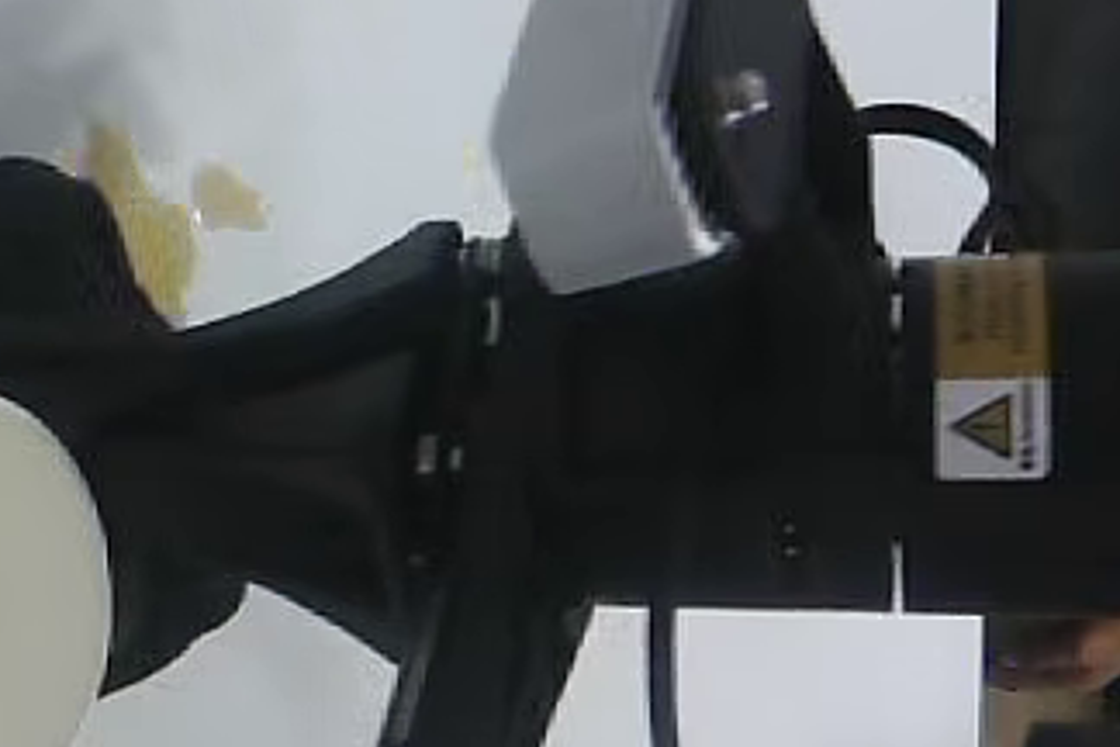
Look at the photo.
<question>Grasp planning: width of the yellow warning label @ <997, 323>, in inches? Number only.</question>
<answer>0.5</answer>
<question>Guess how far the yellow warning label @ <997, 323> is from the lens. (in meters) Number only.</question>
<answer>0.228</answer>
